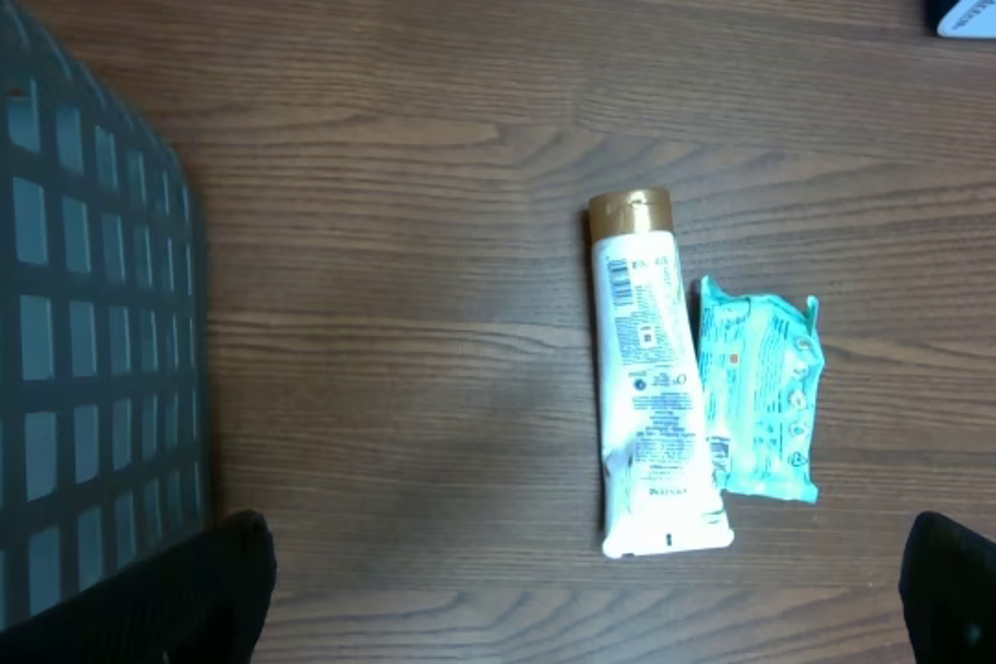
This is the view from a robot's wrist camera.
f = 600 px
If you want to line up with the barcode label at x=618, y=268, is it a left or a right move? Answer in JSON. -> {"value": "right"}
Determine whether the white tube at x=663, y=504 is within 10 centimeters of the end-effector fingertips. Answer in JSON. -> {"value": false}
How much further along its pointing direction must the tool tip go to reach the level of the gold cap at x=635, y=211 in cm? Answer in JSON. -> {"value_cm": 25.7}
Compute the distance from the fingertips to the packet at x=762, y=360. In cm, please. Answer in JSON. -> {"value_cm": 28.4}
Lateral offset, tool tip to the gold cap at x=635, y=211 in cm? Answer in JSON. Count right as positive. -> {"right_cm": 3.2}
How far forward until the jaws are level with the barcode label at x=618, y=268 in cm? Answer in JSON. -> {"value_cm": 24.3}
